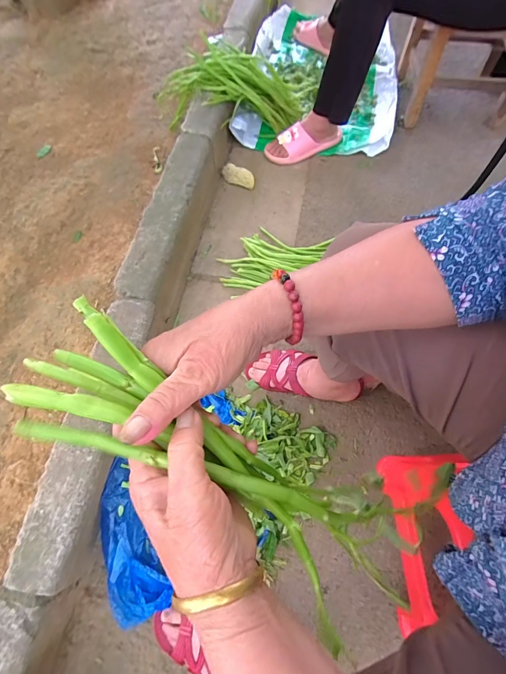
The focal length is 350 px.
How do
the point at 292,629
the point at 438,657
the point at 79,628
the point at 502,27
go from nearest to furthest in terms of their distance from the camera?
the point at 292,629 < the point at 438,657 < the point at 79,628 < the point at 502,27

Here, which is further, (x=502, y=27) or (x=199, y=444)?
(x=502, y=27)

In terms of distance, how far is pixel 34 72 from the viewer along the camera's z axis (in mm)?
1174

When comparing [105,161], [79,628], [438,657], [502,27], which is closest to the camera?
[438,657]

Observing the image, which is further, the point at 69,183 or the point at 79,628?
the point at 69,183

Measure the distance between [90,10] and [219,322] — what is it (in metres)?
1.708

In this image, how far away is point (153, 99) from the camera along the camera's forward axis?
109.2cm

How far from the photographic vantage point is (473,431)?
0.355 meters

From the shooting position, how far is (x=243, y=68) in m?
0.922

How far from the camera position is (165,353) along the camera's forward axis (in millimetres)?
244

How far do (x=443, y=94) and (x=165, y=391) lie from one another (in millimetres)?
1289

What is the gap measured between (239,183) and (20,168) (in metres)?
0.634

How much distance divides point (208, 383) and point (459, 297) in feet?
0.640

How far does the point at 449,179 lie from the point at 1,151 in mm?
1300

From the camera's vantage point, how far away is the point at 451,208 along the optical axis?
0.860ft

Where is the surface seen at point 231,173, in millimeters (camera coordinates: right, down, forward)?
(-60, -457, 966)

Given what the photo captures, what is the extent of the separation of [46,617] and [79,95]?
4.510 ft

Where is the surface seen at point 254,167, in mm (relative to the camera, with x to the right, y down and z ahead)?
(6, -498, 1012)

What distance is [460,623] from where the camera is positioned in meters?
0.306

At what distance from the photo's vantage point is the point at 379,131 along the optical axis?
1002mm

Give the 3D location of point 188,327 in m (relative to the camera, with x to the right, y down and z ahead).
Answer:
(-0.046, -0.007, 0.246)

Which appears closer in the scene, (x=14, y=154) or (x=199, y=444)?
(x=199, y=444)

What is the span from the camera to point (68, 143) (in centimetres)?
103.3
